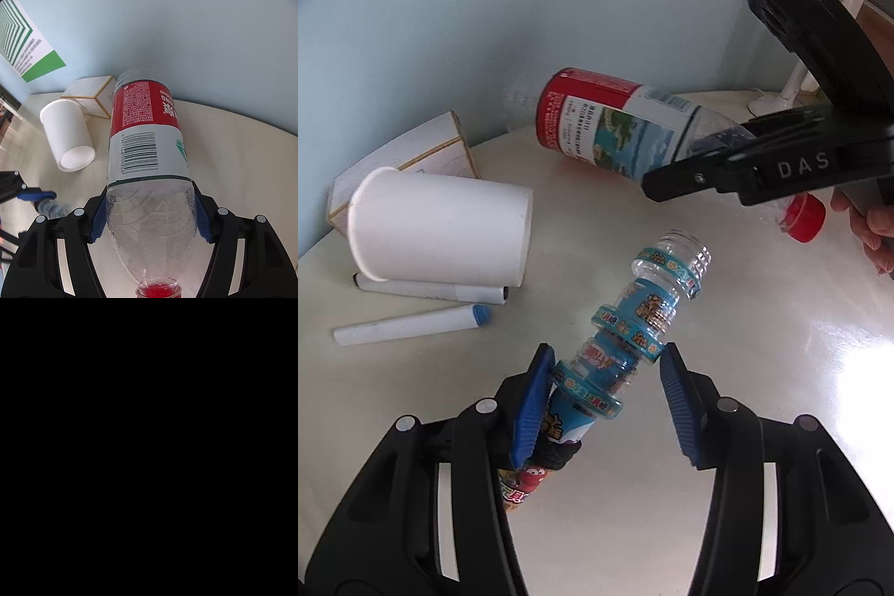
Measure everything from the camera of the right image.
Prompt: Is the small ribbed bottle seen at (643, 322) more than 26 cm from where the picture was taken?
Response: no

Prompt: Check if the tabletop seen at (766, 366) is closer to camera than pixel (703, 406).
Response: no

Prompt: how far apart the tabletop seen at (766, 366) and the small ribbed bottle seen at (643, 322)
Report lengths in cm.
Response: I'd say 12.2 cm.

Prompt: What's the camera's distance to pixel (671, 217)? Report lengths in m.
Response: I'd say 0.212 m.

